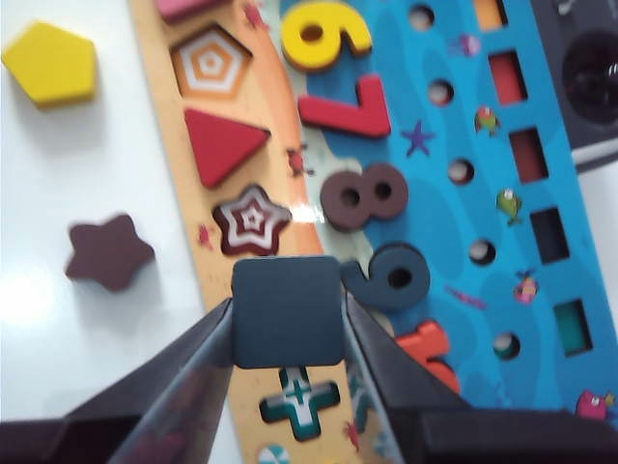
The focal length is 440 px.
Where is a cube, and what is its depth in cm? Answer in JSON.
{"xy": [287, 311], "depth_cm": 12.5}
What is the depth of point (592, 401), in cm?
20.2
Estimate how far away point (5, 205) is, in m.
0.18
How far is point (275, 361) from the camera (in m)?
0.12
